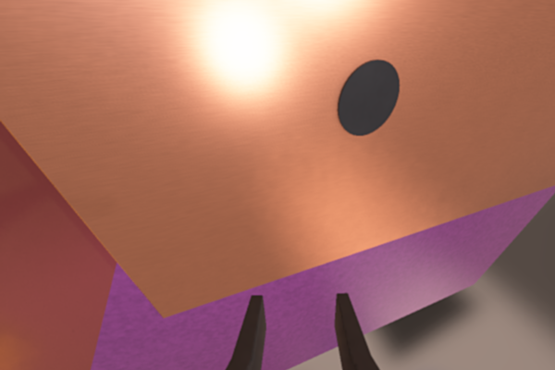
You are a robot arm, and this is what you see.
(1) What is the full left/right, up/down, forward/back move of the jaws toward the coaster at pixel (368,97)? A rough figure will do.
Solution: 10 cm to the right; 9 cm up; 29 cm forward
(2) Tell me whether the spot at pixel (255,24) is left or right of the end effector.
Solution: left
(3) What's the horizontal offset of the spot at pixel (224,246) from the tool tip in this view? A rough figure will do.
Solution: 12 cm to the left
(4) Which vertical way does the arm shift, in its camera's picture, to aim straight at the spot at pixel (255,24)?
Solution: up
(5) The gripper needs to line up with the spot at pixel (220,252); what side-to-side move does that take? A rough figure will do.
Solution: 13 cm to the left
